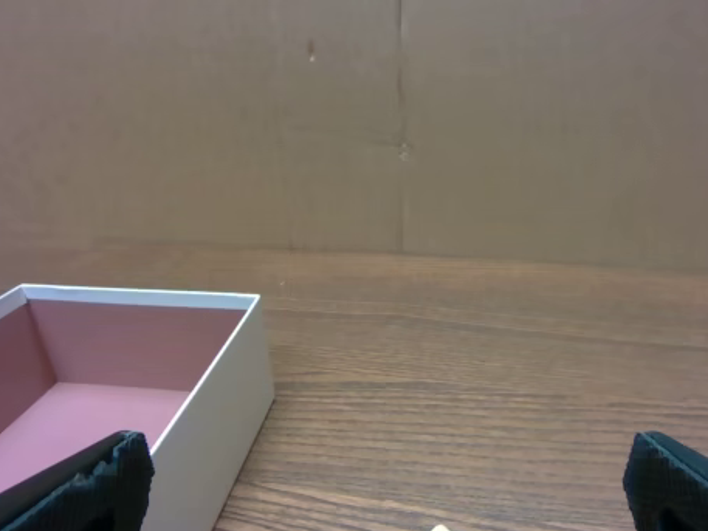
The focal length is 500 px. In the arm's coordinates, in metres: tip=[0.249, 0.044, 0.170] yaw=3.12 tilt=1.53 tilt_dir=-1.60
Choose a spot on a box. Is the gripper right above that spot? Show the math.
Box: at (70, 364)
Spot straight below the gripper: below the picture
Offset right in the picture ≈ -0.256 m
Offset up in the picture ≈ 0.259 m
Picture right, in the arm's axes = (cos(yaw), sin(yaw)) = (cos(3.12), sin(3.12)) = (-1.000, 0.022)
Picture up, in the arm's axes = (-sin(yaw), cos(yaw)) = (-0.022, -1.000)
Move = offset right · picture right + offset up · picture up = -0.256 · (-1.000, 0.022) + 0.259 · (-0.022, -1.000) = (0.250, -0.265) m
Goal = tip + move = (0.249, 0.044) + (0.250, -0.265) = (0.499, -0.221) m
Distance to move = √(0.250² + (-0.265)²) = 0.364 m
Lined up (within 0.02 m)? 0.364 ≥ 0.02, so no
